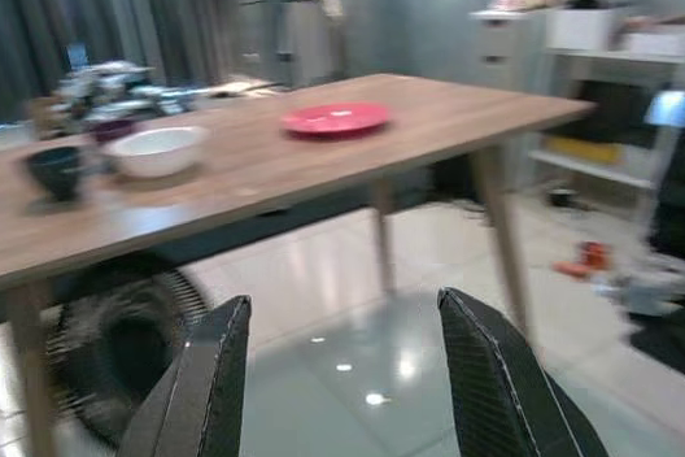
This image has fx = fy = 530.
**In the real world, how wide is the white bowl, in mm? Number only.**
143

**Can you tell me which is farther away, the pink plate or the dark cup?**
pink plate

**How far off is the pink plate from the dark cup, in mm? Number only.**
488

